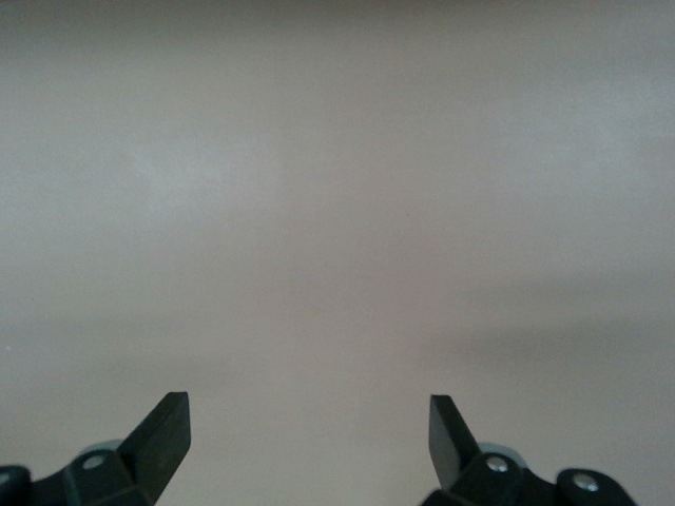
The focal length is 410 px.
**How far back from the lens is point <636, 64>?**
About 498 millimeters.

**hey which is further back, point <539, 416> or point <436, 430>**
Point <539, 416>.

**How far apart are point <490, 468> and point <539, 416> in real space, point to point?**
About 540 millimeters.

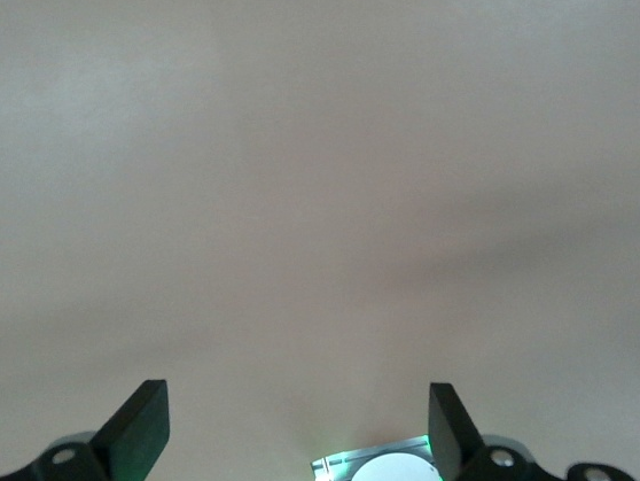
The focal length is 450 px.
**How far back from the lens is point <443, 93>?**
About 543 millimeters.

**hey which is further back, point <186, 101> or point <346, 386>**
Point <346, 386>.

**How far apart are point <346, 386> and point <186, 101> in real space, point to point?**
About 445 millimeters.

